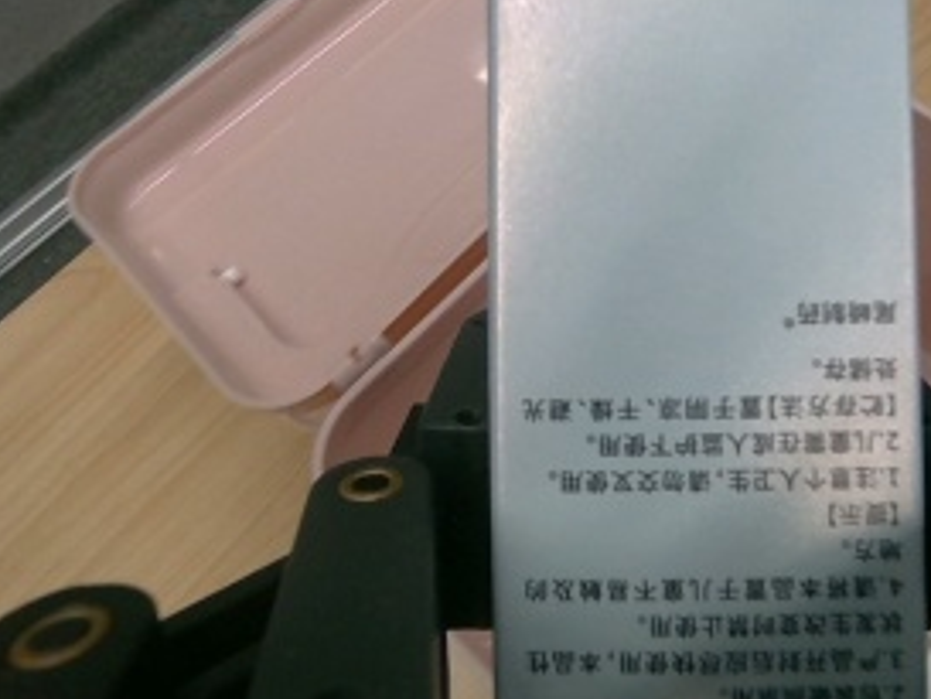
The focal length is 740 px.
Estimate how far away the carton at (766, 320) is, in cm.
7.2
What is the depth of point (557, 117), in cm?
7.3
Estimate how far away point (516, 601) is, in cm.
7.1
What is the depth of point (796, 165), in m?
0.072
